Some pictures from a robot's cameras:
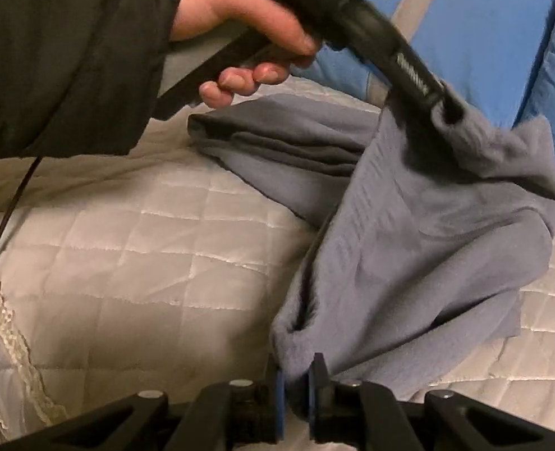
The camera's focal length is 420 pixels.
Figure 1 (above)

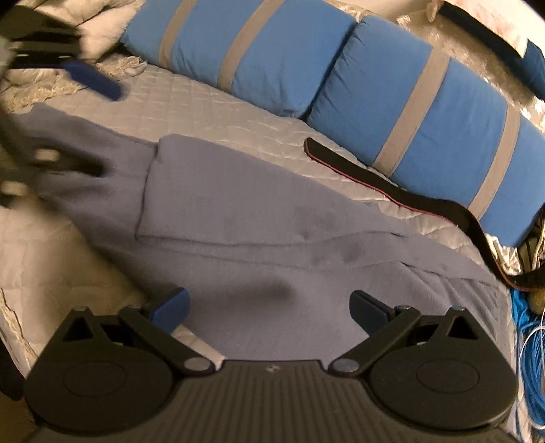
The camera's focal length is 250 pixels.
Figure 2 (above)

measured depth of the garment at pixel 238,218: 230 mm
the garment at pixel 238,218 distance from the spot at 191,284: 80 mm
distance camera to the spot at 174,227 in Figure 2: 203 mm
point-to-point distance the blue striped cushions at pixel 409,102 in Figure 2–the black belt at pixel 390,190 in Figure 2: 184 mm
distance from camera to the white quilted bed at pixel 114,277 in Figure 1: 226 mm
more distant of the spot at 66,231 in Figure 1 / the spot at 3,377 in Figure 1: the spot at 66,231 in Figure 1
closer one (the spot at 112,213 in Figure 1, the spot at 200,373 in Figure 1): the spot at 200,373 in Figure 1
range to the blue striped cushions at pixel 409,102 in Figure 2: 385 mm
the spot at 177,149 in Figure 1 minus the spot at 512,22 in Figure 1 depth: -81 mm
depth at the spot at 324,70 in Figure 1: 633 mm
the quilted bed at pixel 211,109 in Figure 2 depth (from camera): 433 mm
